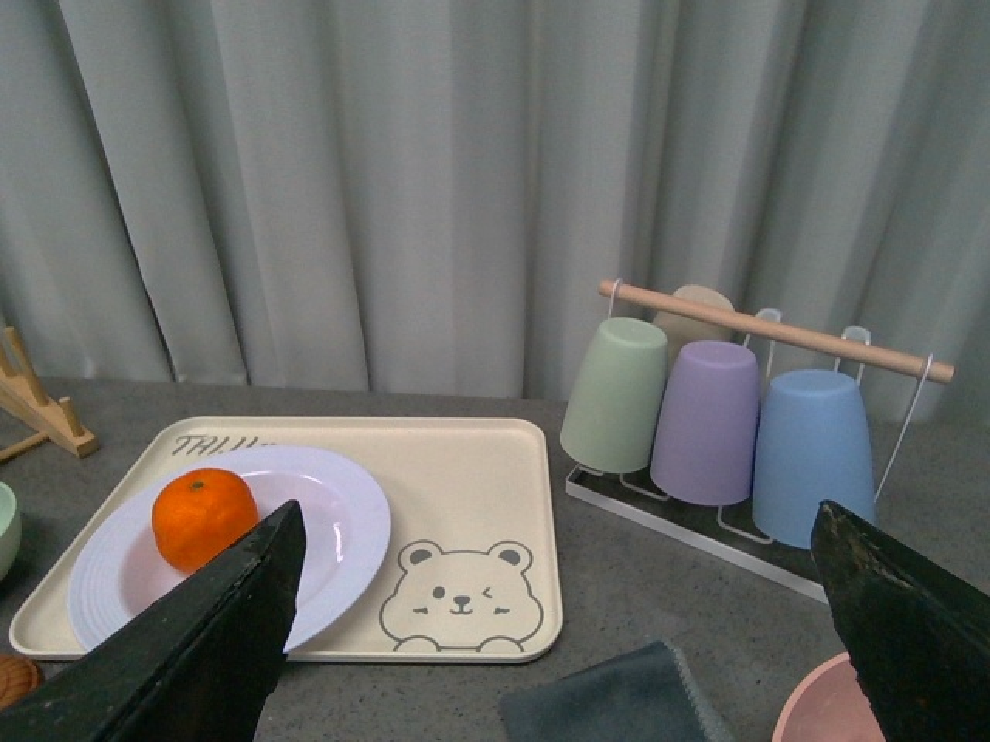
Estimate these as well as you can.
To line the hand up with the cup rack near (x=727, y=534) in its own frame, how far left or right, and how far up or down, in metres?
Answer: 0.176m right and 0.284m down
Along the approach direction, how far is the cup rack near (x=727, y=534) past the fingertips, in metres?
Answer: 0.287m
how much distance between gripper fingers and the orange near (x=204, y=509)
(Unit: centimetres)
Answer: 39.8cm
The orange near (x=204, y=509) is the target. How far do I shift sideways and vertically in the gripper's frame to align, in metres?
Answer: 0.213m left and 0.226m down
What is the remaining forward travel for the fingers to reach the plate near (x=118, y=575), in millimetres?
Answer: 223mm
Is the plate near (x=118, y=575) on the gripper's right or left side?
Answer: left
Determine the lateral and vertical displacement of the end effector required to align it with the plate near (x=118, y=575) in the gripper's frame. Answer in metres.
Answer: 0.272m left and 0.263m down
